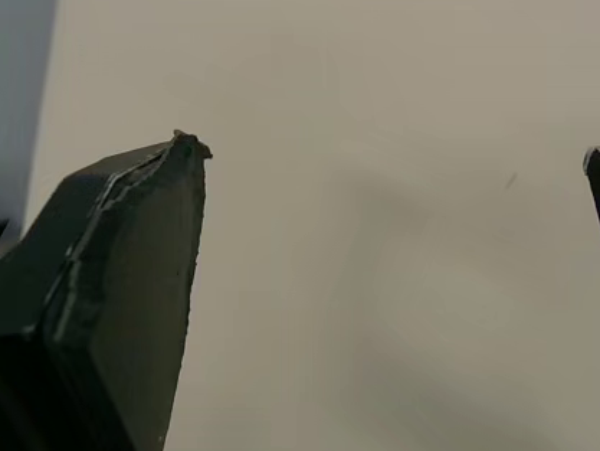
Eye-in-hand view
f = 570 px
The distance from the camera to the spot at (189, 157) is 0.094 meters.
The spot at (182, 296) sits 0.087 meters from the camera.
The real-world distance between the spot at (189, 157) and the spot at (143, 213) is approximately 0.025 meters.
